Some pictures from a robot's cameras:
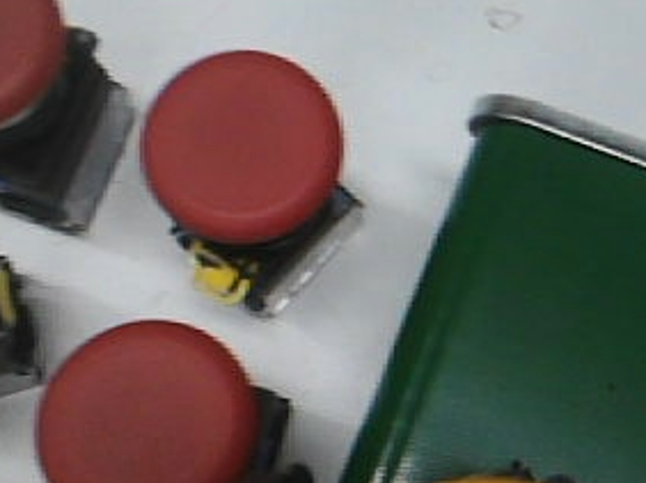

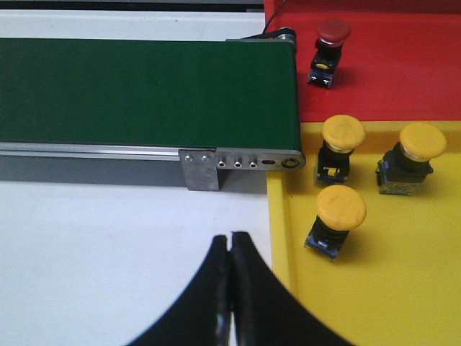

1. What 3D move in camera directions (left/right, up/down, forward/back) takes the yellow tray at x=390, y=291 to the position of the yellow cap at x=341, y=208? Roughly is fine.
53 mm to the left / 76 mm up / 37 mm back.
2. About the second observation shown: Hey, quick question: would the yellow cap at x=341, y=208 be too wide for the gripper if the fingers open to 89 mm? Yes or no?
No.
